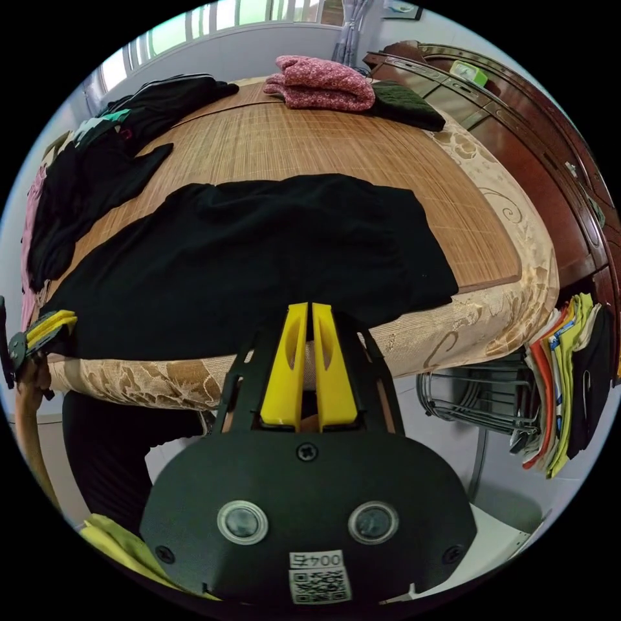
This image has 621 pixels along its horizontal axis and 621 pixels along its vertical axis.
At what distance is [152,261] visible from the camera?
22.4 cm

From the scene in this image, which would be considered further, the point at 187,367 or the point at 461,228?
the point at 461,228

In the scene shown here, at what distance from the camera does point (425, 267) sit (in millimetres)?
230

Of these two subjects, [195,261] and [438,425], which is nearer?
[195,261]

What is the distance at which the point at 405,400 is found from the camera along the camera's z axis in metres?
0.877

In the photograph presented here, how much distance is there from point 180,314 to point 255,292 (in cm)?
11.3

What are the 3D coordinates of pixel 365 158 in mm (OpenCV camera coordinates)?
(136, -371, 325)

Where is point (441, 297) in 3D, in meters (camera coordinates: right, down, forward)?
(0.199, -0.024, 0.227)

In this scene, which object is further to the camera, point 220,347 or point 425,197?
point 425,197

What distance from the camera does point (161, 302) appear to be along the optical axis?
214mm

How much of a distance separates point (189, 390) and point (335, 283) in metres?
0.257

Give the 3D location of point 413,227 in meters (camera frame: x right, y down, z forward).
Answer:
(0.169, -0.140, 0.244)

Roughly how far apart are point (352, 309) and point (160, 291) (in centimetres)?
28.0

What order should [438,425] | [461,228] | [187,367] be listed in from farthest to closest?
[438,425]
[461,228]
[187,367]

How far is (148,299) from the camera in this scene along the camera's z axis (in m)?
0.213

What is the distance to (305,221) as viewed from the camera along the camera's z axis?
0.744 feet

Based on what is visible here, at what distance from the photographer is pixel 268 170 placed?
0.960ft

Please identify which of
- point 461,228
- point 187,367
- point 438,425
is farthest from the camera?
point 438,425

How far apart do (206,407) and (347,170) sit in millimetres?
523

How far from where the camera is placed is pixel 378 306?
22.2 cm

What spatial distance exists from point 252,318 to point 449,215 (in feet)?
1.496

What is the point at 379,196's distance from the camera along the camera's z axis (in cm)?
25.0

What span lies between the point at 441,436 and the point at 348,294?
1.297m
